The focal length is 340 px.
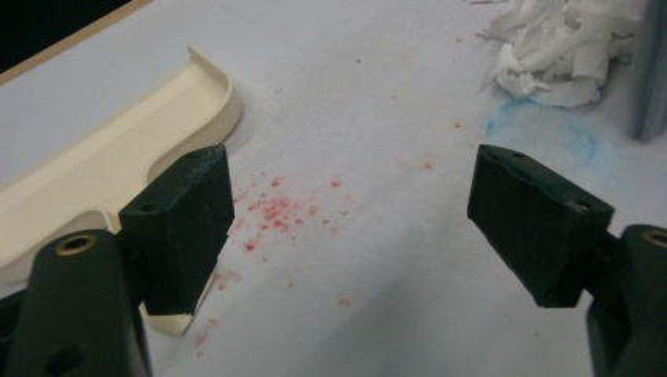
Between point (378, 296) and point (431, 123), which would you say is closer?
point (378, 296)

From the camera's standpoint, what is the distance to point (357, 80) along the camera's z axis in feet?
0.70

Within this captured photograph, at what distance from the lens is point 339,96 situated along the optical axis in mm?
208

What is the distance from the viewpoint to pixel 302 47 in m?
0.25

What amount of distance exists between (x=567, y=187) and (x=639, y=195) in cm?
9.0

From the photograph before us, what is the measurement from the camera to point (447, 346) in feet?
0.40

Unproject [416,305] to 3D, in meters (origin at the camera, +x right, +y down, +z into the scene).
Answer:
(0.032, 0.045, 0.132)

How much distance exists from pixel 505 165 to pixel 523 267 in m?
0.03

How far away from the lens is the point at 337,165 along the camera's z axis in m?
0.18

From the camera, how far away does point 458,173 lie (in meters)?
0.16

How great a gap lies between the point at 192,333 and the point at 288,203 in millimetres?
72

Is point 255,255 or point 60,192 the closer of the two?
point 255,255

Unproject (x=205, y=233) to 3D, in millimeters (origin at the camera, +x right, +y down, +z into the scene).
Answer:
(-33, 11, 87)

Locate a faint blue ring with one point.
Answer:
[543, 137]

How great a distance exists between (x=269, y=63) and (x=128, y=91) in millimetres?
120

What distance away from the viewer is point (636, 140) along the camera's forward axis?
148mm

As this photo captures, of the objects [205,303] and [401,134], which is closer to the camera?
[205,303]

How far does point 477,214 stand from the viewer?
0.10m
